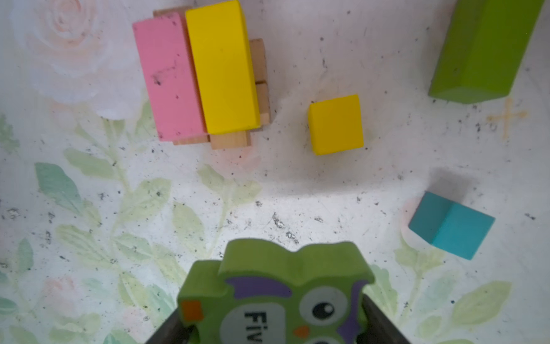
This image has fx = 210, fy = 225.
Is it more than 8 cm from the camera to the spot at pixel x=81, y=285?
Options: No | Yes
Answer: Yes
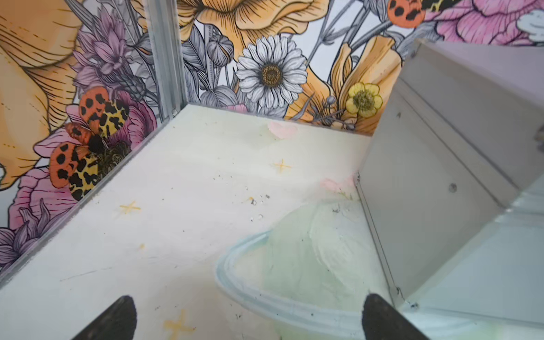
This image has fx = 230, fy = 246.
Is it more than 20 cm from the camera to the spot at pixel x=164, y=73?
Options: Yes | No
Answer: Yes
